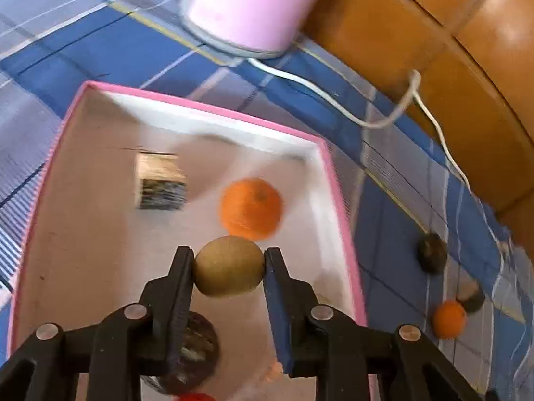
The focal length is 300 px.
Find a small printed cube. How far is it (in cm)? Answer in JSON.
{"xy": [160, 187], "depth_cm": 15.4}
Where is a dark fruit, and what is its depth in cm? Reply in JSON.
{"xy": [431, 252], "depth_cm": 24.7}
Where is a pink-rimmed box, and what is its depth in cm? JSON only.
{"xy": [336, 200], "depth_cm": 20.3}
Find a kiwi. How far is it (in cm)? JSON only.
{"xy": [228, 267], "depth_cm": 10.3}
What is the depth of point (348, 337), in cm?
6.4
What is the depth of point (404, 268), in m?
0.243
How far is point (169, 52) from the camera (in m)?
0.271
